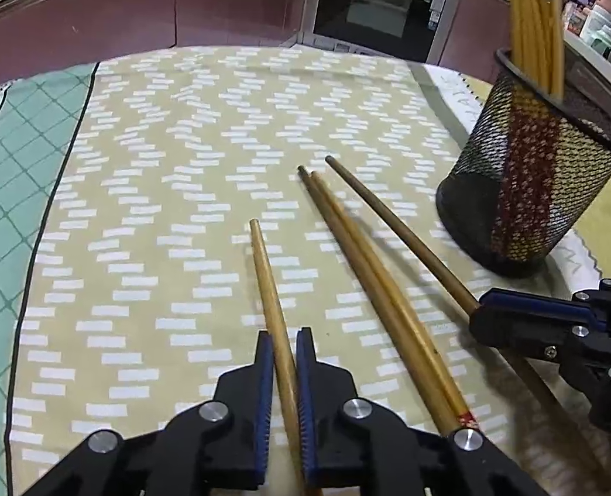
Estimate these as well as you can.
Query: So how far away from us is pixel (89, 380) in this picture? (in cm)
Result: About 11.2 centimetres
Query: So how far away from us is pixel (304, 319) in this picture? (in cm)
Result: About 14.6 centimetres
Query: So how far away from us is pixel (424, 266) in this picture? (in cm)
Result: About 17.4 centimetres
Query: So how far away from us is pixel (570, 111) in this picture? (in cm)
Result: About 10.9 centimetres
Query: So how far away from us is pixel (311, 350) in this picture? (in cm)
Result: About 10.9 centimetres
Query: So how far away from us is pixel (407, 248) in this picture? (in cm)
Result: About 17.9 centimetres
